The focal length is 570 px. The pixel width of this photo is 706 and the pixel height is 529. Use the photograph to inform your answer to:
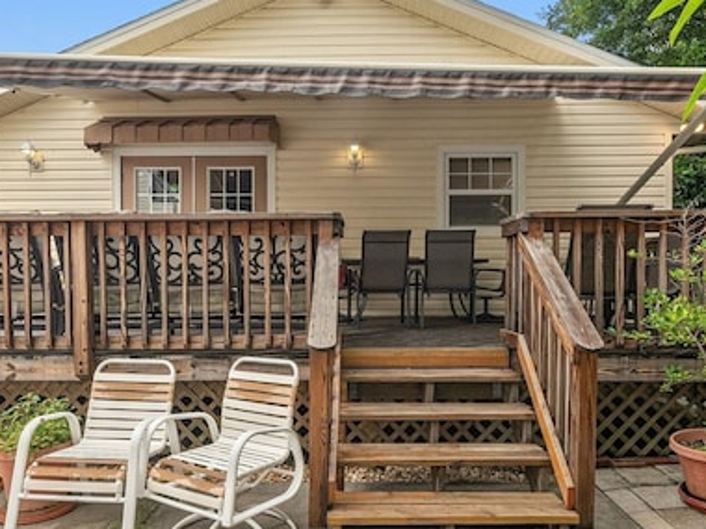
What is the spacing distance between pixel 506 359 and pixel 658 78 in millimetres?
2598

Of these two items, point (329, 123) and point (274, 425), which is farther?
point (329, 123)

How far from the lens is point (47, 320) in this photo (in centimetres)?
389

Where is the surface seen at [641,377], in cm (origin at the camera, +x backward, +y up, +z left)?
(-386, -79, -199)

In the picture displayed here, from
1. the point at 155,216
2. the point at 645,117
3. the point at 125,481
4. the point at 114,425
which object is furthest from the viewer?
the point at 645,117

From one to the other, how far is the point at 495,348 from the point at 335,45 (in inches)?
189

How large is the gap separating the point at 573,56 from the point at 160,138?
5006 mm

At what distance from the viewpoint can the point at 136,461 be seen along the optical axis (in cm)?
259

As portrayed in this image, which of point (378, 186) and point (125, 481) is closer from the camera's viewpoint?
point (125, 481)

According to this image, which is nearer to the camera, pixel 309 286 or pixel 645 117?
pixel 309 286

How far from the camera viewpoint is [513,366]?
3962mm

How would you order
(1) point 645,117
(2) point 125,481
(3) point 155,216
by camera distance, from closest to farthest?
(2) point 125,481 < (3) point 155,216 < (1) point 645,117

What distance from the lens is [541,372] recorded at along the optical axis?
11.4ft

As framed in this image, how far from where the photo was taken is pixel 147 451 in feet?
8.92

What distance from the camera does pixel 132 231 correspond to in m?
3.99

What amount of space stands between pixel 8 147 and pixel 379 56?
4767mm

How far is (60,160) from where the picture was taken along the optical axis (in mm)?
7143

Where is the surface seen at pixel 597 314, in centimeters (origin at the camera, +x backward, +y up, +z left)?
(-391, -35, -169)

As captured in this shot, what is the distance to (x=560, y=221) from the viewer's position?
12.9ft

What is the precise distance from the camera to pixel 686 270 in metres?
3.37

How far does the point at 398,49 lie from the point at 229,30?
2.15 metres

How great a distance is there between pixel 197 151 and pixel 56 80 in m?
2.65

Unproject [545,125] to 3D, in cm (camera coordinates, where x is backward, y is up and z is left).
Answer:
(-710, 169, -235)
